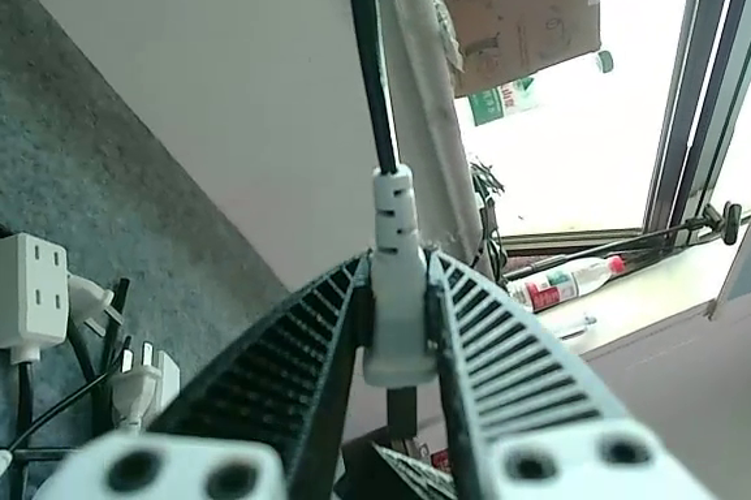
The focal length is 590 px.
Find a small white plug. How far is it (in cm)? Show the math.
Position in the image: (134, 386)
Opposite edges: (113, 378), (153, 391)
Apparent size = sqrt((153 - 113)^2 + (391 - 378)^2) = 42 px
Actual size ≈ 2.3 cm
Distance = focal length * actual size / apparent size = 590 * 2.3 / 42 = 32.3 cm
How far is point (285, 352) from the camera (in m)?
0.098
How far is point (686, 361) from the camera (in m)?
1.192
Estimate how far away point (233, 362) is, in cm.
9.4
